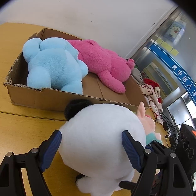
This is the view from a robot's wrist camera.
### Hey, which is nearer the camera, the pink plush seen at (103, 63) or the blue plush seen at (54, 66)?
The blue plush is nearer the lens.

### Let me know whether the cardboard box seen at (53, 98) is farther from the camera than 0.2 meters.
Nope.

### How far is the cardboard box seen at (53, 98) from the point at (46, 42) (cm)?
Just about 14.3 centimeters.

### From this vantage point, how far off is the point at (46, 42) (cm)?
Roughly 17.4 centimeters from the viewpoint.

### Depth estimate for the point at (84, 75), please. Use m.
Roughly 0.249 meters from the viewpoint.

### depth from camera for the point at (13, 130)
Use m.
Depth: 0.119 meters.

